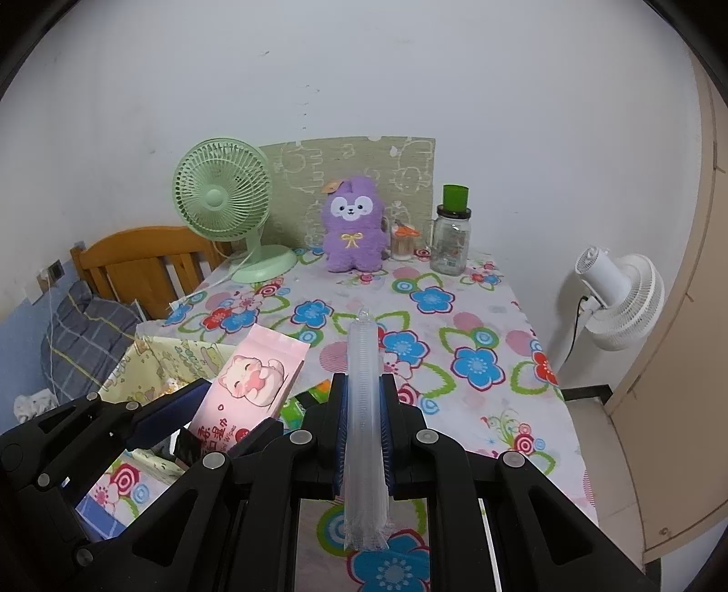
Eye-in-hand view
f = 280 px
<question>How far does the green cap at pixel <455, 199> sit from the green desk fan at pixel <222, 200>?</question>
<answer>roughly 43.9 cm</answer>
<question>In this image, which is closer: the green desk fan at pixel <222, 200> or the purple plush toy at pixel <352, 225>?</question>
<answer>the green desk fan</answer>
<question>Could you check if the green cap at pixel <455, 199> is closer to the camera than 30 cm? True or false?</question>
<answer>false</answer>
